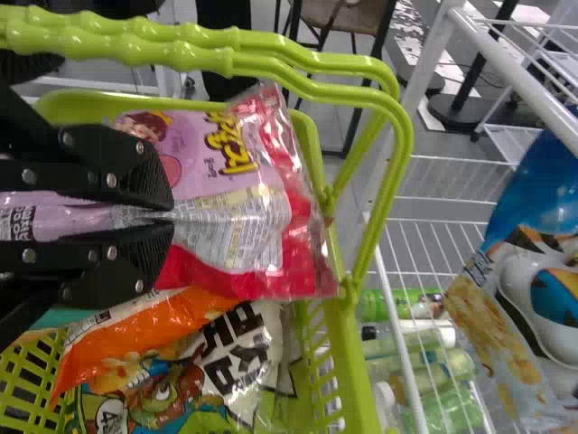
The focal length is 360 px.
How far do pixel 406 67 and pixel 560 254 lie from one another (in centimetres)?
244.1

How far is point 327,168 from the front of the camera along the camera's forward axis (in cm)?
162.7

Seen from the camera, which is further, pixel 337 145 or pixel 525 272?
pixel 337 145

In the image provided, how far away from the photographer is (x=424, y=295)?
26.26 inches

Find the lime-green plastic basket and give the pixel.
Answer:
(357, 381)

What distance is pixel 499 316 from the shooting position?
35.3 cm

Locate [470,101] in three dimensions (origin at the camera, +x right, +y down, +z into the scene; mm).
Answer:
(1082, -694, 2161)

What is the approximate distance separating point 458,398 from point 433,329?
11.0 centimetres

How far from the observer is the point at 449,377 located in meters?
0.590

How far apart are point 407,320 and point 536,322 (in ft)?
1.128

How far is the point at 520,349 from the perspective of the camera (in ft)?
1.089

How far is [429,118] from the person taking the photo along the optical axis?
2090 millimetres

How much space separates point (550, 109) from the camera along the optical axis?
20.2 centimetres

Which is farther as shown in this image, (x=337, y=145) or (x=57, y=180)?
(x=337, y=145)

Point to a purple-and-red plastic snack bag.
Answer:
(243, 230)

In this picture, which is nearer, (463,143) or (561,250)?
(561,250)

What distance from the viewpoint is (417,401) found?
0.346 meters

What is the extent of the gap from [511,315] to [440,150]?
1712 millimetres

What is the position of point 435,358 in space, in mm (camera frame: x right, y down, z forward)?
(237, 239, 587)
